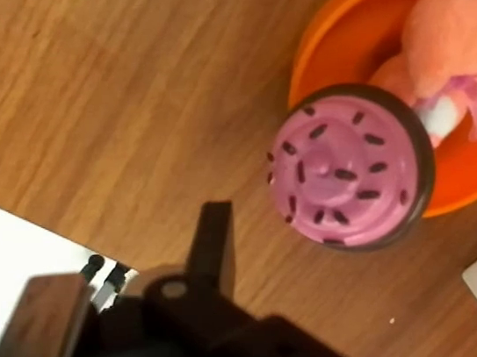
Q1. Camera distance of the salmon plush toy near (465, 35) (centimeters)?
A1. Estimated at 18.1 centimeters.

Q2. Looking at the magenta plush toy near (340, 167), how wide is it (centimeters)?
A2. 4.6 centimeters or so.

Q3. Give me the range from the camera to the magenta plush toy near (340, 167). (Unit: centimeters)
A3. 17.4 centimeters from the camera.

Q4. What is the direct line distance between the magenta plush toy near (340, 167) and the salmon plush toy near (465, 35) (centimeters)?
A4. 5.2 centimeters or so.

